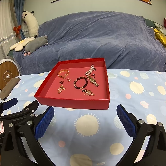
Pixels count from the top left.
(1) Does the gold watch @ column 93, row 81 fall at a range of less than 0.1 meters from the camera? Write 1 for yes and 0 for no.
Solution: 0
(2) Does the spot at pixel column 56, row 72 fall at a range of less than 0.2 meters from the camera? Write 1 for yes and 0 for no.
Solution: 0
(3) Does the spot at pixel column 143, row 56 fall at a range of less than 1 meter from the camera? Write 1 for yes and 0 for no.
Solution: 1
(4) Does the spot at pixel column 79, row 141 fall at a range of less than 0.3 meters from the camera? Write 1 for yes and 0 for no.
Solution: 1
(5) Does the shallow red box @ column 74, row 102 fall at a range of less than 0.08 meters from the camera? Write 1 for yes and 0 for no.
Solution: 0
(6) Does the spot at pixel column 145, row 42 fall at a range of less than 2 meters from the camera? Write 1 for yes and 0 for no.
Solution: 1
